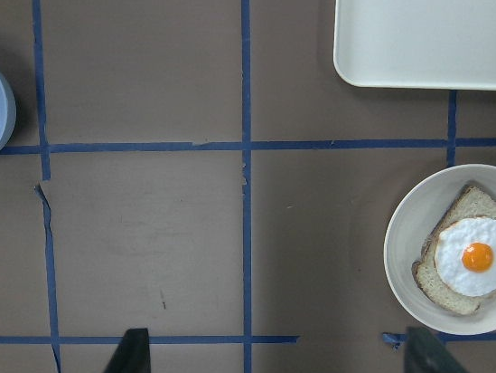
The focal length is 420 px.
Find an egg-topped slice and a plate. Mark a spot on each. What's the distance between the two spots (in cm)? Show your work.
Egg-topped slice: pixel (474, 252), depth ≈ 47.0 cm
Plate: pixel (425, 204), depth ≈ 49.2 cm
Gap across the image ≈ 7.0 cm
Depth gap = 49.2 - 47.0 = 2.2 cm
Total distance = sqrt(gap across the image^2 + depth gap^2) = sqrt(7.0^2 + 2.2^2) = 7.3 cm
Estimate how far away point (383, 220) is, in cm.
50.1
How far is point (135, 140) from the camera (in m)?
0.496
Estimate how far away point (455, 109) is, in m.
0.487
